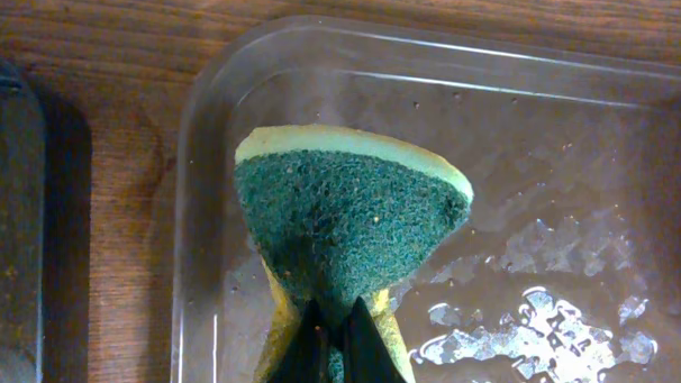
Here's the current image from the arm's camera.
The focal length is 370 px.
distance from camera to the spot at (299, 42)? (in cm) -> 13.6
Next, the distance between the spot at (664, 92) and the spot at (212, 39). (in cm) -> 20.6
How far away does the spot at (205, 180) sit from the point where this was shot? (in cm) -> 14.1
Need depth of the spot at (524, 129) from the camera. (in cm) -> 16.4
How much further away from here is the spot at (664, 92) than the spot at (212, 39)? (in cm) -> 3.3
Can you tell me whether the spot at (651, 180) or the spot at (424, 61) is closer to the camera? -> spot at (424, 61)
